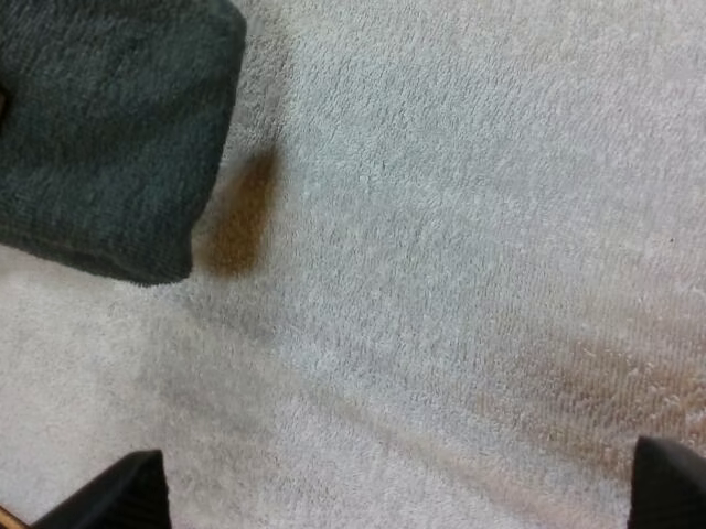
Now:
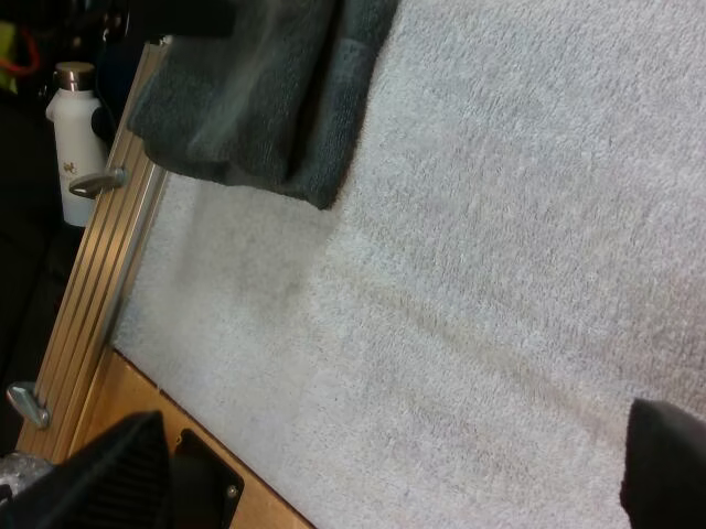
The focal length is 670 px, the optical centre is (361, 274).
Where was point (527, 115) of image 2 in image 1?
[309, 142]
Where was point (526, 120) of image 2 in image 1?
[308, 147]
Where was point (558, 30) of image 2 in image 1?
[332, 61]
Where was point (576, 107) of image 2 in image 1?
[352, 134]
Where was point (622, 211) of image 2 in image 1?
[398, 230]
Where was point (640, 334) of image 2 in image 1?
[420, 345]
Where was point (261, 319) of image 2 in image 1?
[46, 366]
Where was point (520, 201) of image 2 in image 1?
[307, 225]
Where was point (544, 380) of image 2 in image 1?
[339, 399]
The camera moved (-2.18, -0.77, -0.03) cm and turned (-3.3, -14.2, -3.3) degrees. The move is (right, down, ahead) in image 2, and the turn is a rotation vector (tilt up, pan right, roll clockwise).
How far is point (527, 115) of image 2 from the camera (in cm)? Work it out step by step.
Match in image 1: (309, 142)
Lens distortion: small
Corrected for the turn = (309, 142) rotated by (3.3, 14.2, 3.3) degrees = (486, 101)
Disparity in x = 486 − 527 = -41 px
Pixels from centre = 486 − 361 = 125 px
Depth = (focal length × move right − pixels from centre × move ahead) / disparity = (670 × (-2.18) − 125 × (-0.03)) / (-41) = (-1460.6 − (-3.75)) / (-41) = -1456.85 / (-41) = 35.5 cm
